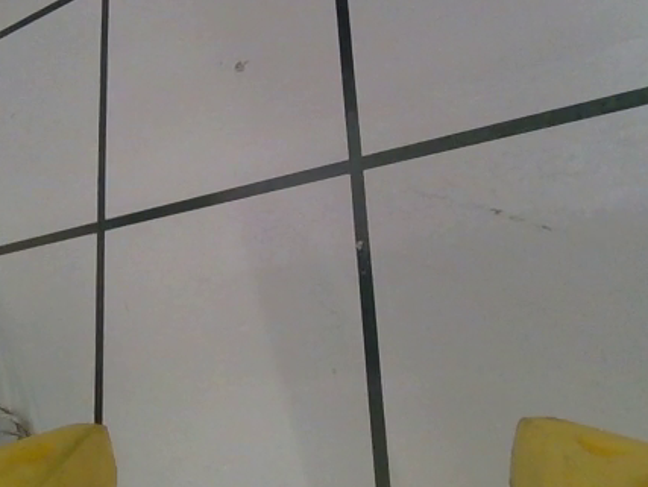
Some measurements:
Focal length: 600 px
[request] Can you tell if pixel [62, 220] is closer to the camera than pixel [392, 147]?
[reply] No
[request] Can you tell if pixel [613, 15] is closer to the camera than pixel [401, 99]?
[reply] Yes
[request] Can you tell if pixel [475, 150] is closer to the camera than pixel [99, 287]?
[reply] Yes
